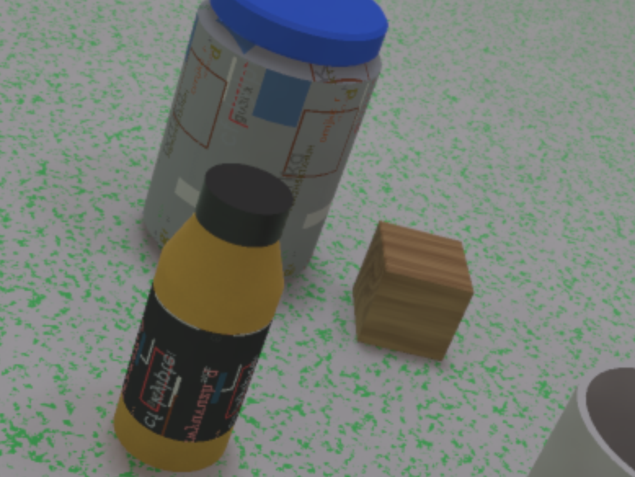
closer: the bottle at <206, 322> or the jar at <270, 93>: the bottle
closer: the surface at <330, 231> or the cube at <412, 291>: the cube at <412, 291>
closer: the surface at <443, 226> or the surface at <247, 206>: the surface at <247, 206>
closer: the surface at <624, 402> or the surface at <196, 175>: the surface at <624, 402>
